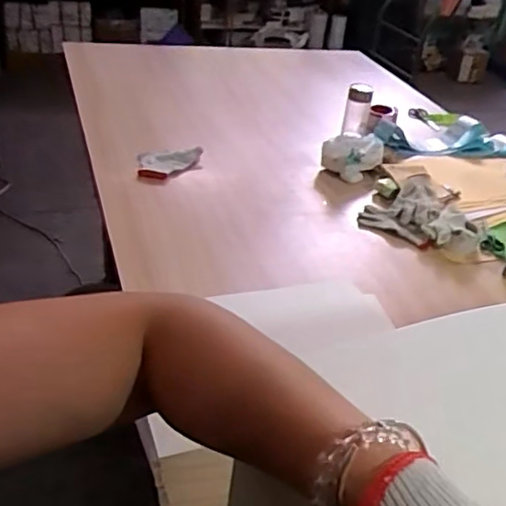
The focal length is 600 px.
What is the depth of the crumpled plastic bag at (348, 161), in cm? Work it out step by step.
Opposite edges: (321, 158), (383, 158)
Physical span ≈ 16.2 cm
Apparent span = 383 - 321 = 62 px
Depth = focal length × physical span / apparent span = 600 × 16.2 / 62 = 156.8 cm
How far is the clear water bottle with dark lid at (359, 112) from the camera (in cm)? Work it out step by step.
Opposite edges: (362, 83), (352, 135)
Physical span ≈ 14.1 cm
Apparent span = √((362 - 352)² + (135 - 83)²) = 53 px
Depth = focal length × physical span / apparent span = 600 × 14.1 / 53 = 159.6 cm
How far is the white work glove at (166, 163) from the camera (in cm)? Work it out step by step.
Opposite edges: (137, 168), (199, 160)
Physical span ≈ 15.3 cm
Apparent span = √((199 - 137)² + (168 - 160)²) = 63 px
Depth = focal length × physical span / apparent span = 600 × 15.3 / 63 = 145.7 cm
